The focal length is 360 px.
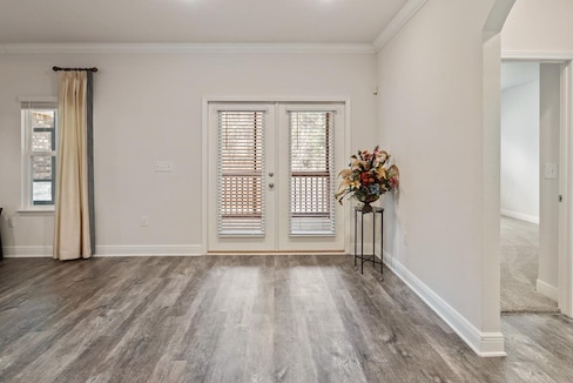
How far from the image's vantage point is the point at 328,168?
476cm

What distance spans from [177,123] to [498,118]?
3668 mm

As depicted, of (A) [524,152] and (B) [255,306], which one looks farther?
(A) [524,152]

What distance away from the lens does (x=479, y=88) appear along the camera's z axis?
90.9 inches

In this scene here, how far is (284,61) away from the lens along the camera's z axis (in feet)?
15.3

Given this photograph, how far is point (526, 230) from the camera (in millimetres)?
6317

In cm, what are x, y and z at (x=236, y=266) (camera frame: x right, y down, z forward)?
(-60, 88, 431)

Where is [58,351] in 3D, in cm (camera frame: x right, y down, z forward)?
(-148, 104, 235)

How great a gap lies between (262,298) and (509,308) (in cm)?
208

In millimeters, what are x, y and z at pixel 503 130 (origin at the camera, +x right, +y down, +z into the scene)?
(4844, -1361, 8113)

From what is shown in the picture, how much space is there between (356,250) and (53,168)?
413cm

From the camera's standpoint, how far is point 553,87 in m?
3.05

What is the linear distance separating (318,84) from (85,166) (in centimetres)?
317

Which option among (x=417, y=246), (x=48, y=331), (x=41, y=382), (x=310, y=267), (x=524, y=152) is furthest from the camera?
(x=524, y=152)

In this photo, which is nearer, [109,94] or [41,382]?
[41,382]

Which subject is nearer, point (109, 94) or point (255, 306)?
point (255, 306)

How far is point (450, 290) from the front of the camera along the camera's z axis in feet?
9.08

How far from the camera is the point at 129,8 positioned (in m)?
3.47

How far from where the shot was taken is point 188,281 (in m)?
3.76

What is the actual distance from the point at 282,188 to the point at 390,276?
1.73 m

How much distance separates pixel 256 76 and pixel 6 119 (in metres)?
3.34

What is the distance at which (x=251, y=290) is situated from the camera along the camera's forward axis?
3.49 m

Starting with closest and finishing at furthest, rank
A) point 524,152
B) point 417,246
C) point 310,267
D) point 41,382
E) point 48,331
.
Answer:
point 41,382
point 48,331
point 417,246
point 310,267
point 524,152
